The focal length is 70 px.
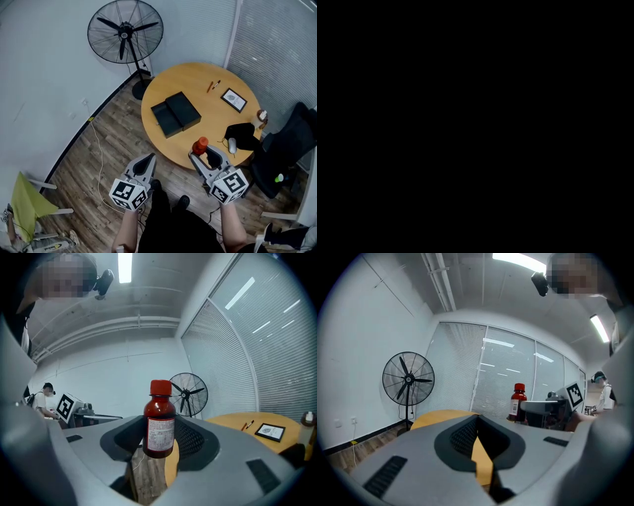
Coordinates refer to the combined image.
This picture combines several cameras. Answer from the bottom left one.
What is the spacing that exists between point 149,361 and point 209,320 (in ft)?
4.620

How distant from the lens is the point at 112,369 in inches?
59.92

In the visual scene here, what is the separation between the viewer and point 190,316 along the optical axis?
120.2 centimetres

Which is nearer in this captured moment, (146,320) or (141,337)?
(146,320)

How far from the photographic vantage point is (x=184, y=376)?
128.0cm

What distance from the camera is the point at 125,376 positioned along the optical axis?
153.4 centimetres

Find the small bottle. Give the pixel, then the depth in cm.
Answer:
(160, 421), 9.5 cm

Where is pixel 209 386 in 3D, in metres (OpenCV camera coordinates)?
(0.872, 0.125, 1.155)

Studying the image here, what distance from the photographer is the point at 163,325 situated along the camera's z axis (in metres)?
1.609

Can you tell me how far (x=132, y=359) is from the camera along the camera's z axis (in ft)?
5.401

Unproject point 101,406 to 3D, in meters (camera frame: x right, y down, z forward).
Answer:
(-1.214, 0.582, 1.304)

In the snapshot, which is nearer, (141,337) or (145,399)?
(145,399)

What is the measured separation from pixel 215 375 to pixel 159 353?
129.5 cm

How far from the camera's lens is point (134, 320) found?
1323mm

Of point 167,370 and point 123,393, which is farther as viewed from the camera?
point 167,370

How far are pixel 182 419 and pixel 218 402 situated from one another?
4.328 feet

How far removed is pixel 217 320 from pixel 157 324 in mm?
1293

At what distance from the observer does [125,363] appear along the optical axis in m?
1.603
